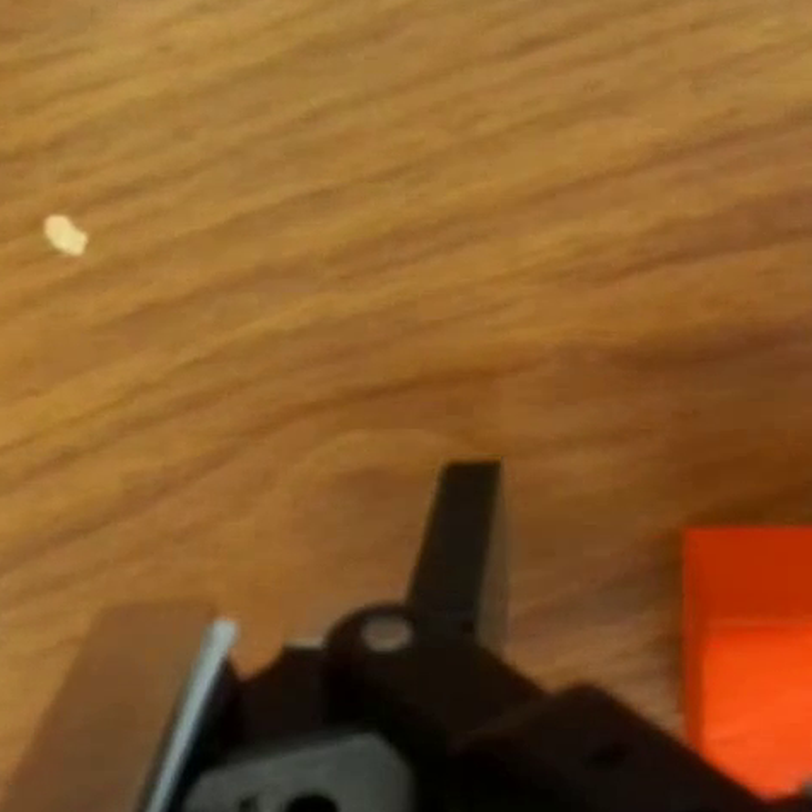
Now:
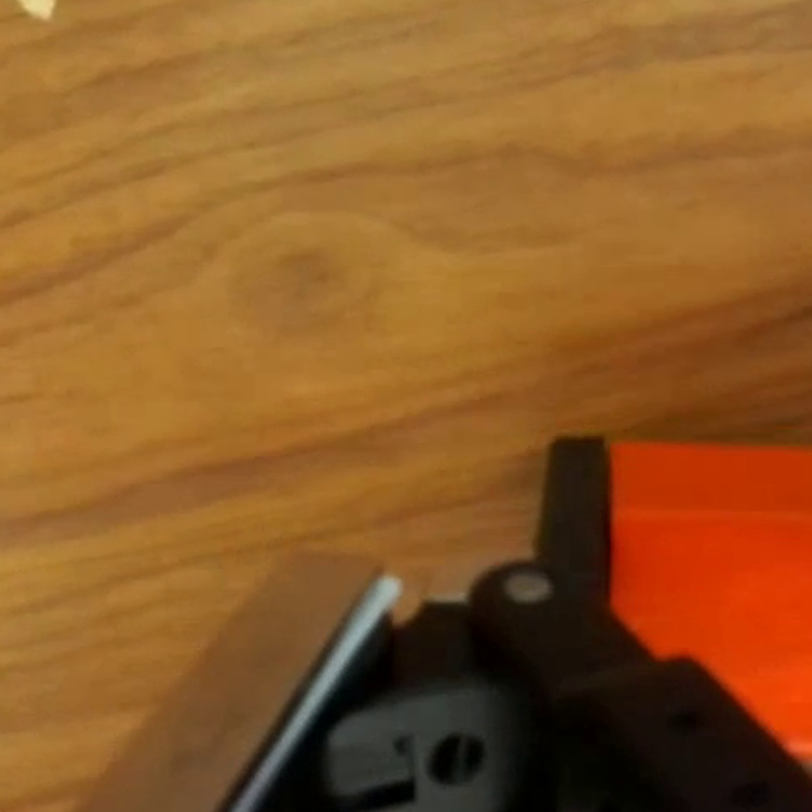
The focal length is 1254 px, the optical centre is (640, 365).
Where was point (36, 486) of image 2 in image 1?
hidden
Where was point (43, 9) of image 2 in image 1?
[75, 246]
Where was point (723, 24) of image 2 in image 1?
[786, 207]
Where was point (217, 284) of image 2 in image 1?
[278, 508]
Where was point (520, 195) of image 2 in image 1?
[586, 394]
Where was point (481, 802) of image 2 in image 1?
on the gripper
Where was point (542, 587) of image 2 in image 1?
on the gripper
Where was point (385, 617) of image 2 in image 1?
on the gripper
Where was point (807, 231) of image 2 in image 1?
out of view
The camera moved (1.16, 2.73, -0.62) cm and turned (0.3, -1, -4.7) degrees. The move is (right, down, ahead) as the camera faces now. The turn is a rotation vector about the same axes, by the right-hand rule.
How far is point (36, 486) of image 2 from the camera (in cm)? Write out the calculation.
Match in image 1: hidden, so can't triangulate
Estimated depth ≈ 18.0 cm
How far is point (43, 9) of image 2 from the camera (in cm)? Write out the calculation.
Match in image 1: (75, 246)
Lens distortion: small
With the camera's turn undone = (75, 246) rotated by (-0.3, 1, 4.7) degrees = (113, 209)
Disparity in y = 209 - 9 = 200 px
Pixels from centre = 209 - 365 = -156 px
Depth = (focal length × move down - pixels from centre × move ahead) / disparity = (1254 × 2.73 - (-156) × (-0.62)) / 200 = (3423.42 - 96.72) / 200 = 3326.7 / 200 = 16.6 cm
